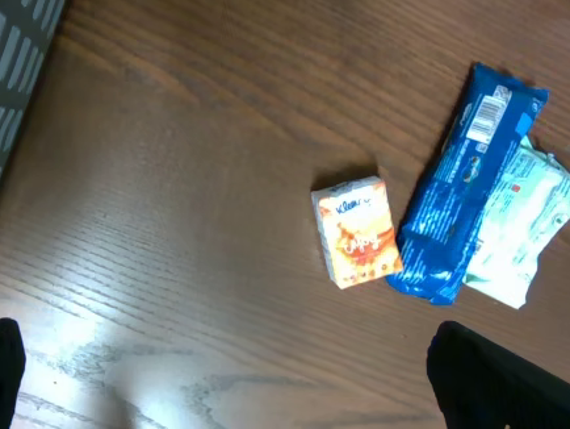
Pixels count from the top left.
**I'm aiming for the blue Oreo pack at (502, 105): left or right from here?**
right

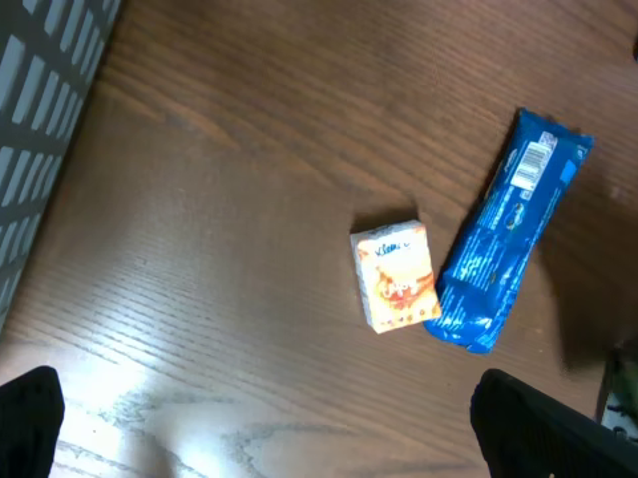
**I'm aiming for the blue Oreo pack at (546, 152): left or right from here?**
right

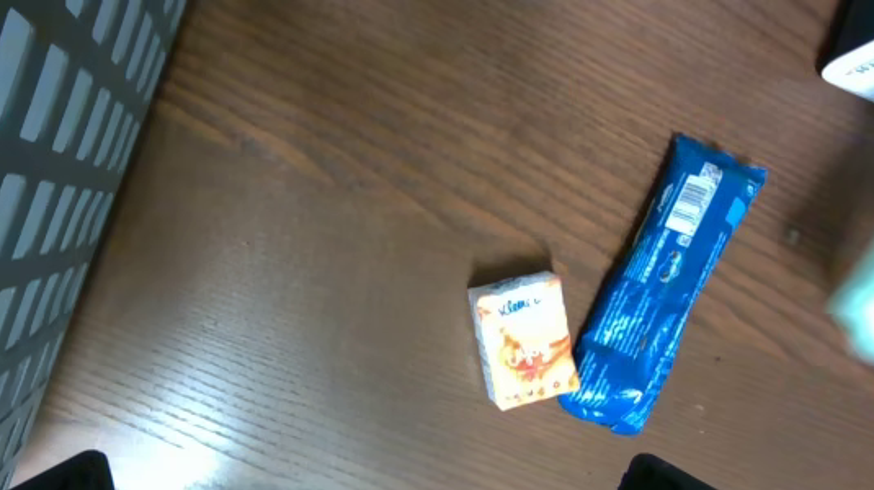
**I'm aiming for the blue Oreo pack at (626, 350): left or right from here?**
right

